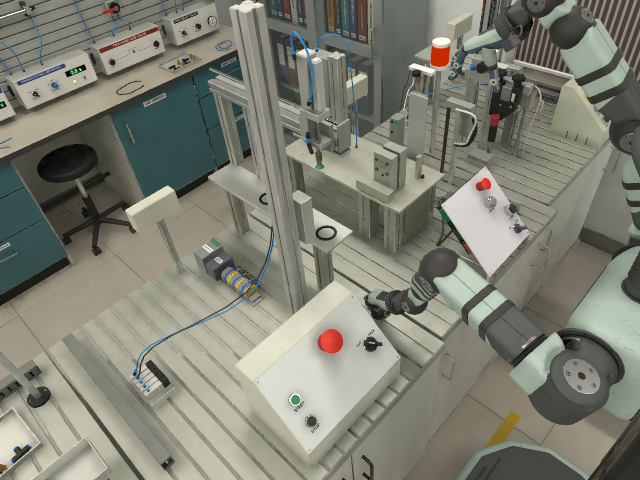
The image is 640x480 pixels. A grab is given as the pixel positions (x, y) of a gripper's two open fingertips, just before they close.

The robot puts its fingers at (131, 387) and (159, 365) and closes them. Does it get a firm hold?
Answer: Yes

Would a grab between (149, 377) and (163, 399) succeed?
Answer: No

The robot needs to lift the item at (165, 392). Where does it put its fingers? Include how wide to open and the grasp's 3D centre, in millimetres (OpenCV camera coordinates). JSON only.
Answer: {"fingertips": [[137, 394], [166, 373]], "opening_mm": 89, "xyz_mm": [-456, 391, 1345]}

